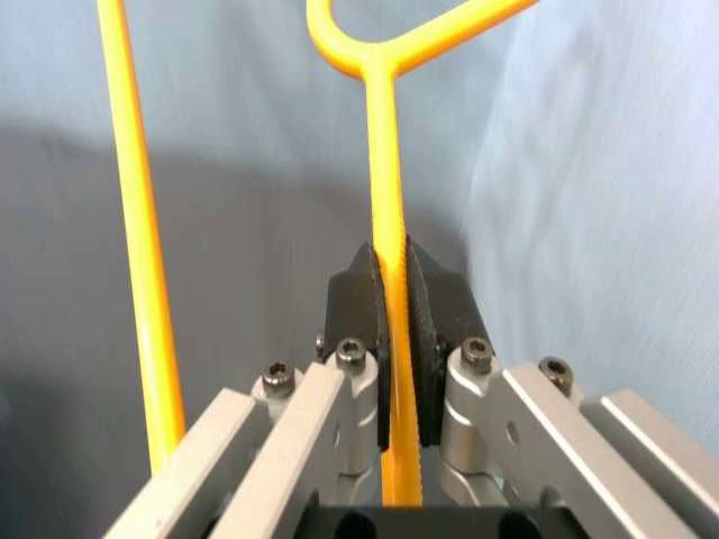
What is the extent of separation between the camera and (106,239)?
1.237ft

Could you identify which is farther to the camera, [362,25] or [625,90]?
[362,25]

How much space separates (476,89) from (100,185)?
16.27 inches

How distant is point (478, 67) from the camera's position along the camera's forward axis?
0.34m

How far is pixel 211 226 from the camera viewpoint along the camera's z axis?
1.275 ft

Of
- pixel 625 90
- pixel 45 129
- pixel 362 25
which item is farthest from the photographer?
pixel 45 129

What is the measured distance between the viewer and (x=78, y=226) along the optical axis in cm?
37.8

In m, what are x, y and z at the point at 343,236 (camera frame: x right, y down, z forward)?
(-0.014, -0.028, 0.397)

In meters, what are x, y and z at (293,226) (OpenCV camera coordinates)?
(-0.068, -0.036, 0.398)

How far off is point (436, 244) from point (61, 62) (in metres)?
0.45

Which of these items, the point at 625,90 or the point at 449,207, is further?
the point at 449,207

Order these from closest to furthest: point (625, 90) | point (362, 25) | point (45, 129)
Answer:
point (625, 90)
point (362, 25)
point (45, 129)

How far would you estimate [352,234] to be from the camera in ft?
1.31

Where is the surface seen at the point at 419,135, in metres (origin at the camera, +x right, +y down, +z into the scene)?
(0.070, -0.111, 0.402)

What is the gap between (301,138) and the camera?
42.5 cm

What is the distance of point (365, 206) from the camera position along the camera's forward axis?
1.384ft

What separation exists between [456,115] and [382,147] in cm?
26.0

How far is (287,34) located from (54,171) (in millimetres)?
293

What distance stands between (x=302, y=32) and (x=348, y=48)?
24.2 cm

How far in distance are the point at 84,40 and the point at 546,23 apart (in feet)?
1.50

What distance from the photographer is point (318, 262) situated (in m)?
0.38

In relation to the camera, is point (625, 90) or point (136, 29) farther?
point (136, 29)

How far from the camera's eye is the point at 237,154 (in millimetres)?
446
